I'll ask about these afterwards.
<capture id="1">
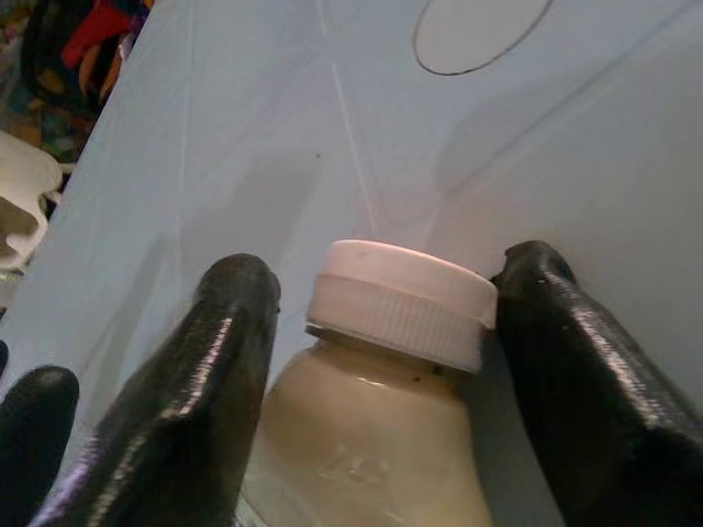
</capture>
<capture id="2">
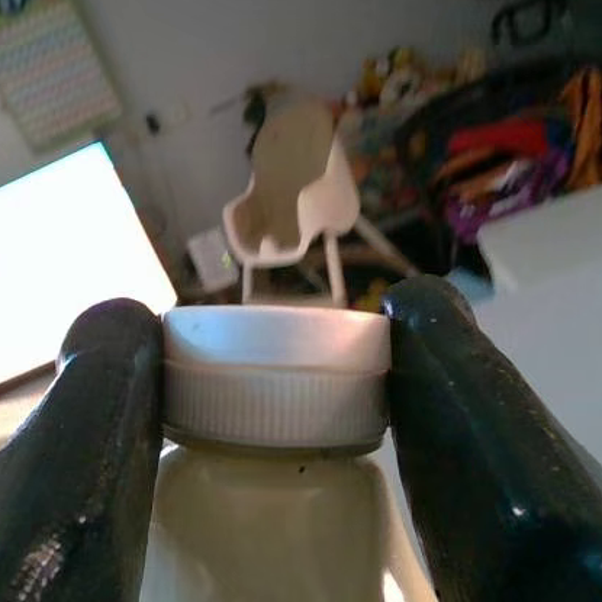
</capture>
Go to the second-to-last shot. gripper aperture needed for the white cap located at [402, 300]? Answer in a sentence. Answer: It measures about 1.9 centimetres.
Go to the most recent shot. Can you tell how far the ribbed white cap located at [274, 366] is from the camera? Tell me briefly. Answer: Roughly 8.5 centimetres from the viewpoint.
